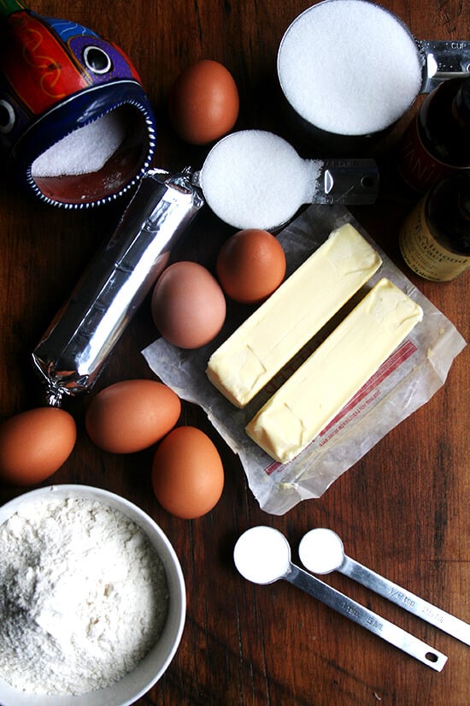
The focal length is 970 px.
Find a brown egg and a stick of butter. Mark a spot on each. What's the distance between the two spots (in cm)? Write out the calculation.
Brown egg: pixel (132, 415), depth ~ 52.9 cm
Stick of butter: pixel (291, 314), depth ~ 55.6 cm
Difference across the image ~ 10.5 cm
Depth difference = 55.6 - 52.9 = 2.7 cm
Total distance = sqrt(difference across the image**2 + depth difference**2) = sqrt(10.5**2 + 2.7**2) = 10.8 cm
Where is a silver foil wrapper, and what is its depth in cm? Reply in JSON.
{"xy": [116, 283], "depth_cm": 54.2}
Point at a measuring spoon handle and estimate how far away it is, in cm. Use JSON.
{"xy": [366, 617], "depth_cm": 55.2}
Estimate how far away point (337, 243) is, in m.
0.561
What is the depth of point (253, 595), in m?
0.555
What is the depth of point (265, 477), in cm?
56.3
